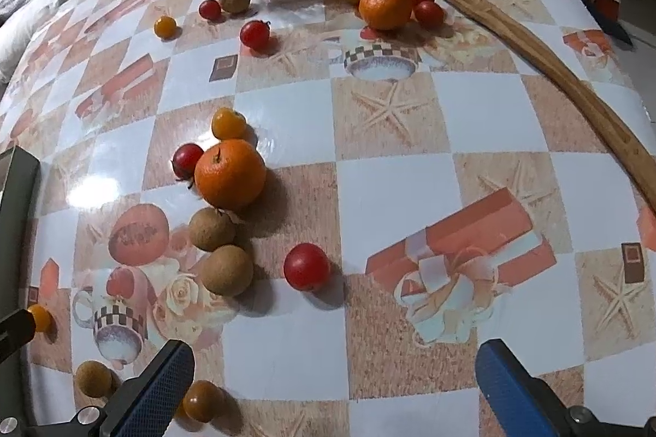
(1) Ignore everything else; how wide is the red tomato? Reply in plain English.
Solution: 2.2 cm wide.
(2) Range to the red tomato? Reply in plain English.
Solution: About 15.2 cm.
(3) How far away does the long wooden stick sit from the point where this was shot? Reply in plain English.
Solution: Around 17.1 cm.
(4) please estimate depth for the tangerine
Reply in plain English.
Solution: Around 15.8 cm.
